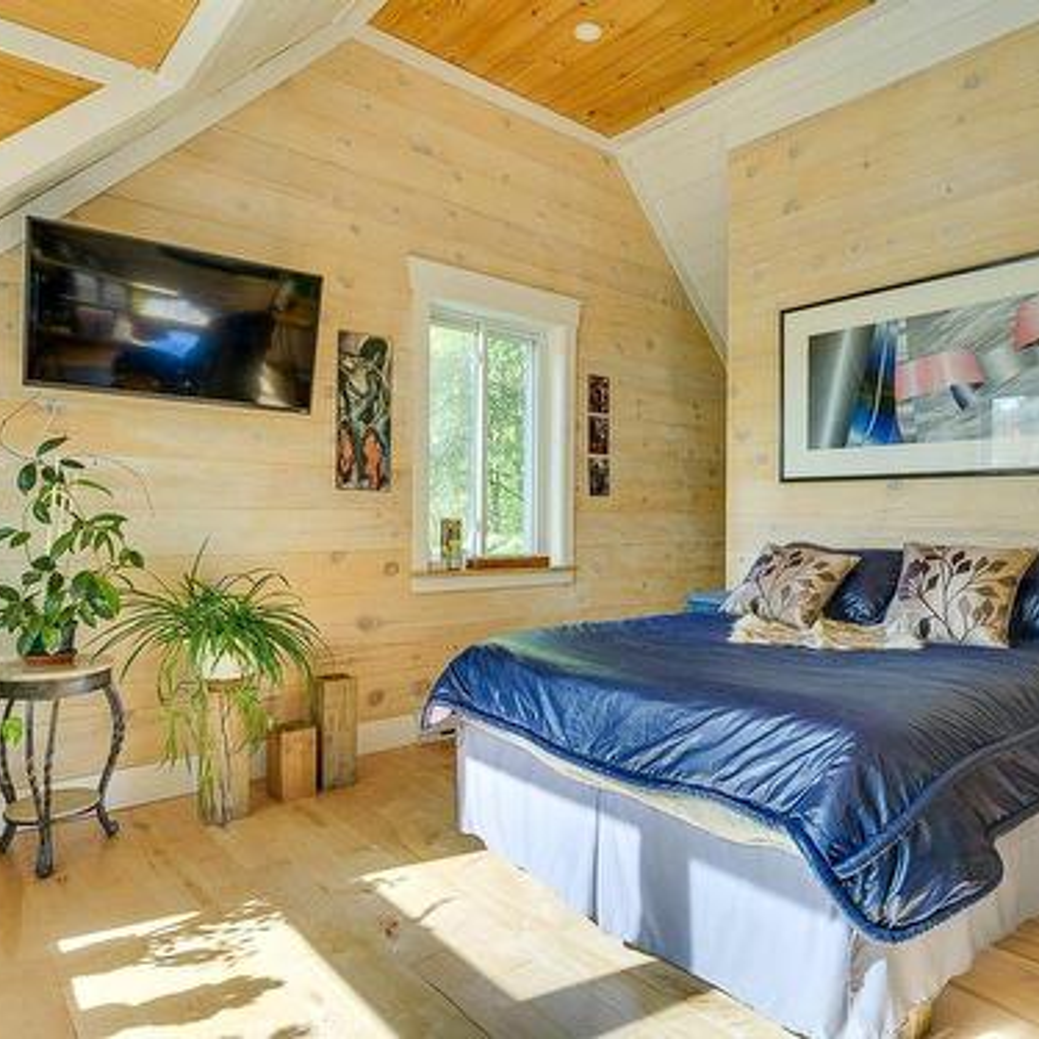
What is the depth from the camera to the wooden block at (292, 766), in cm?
319.8
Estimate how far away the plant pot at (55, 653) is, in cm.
263.3
